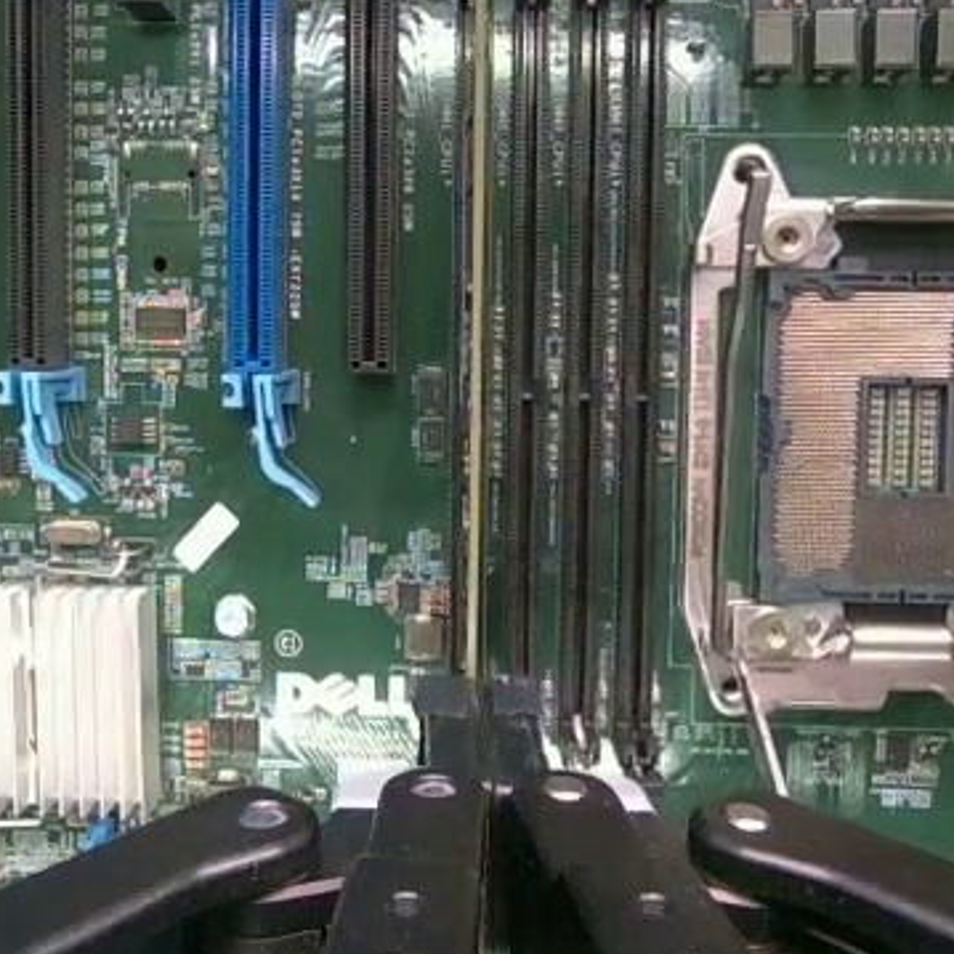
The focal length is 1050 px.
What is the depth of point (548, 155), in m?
0.19
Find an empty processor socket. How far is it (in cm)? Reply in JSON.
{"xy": [904, 437], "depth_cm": 18.7}
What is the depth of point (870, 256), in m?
0.18
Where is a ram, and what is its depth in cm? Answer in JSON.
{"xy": [477, 288], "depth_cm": 18.7}
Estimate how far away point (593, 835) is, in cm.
10.1
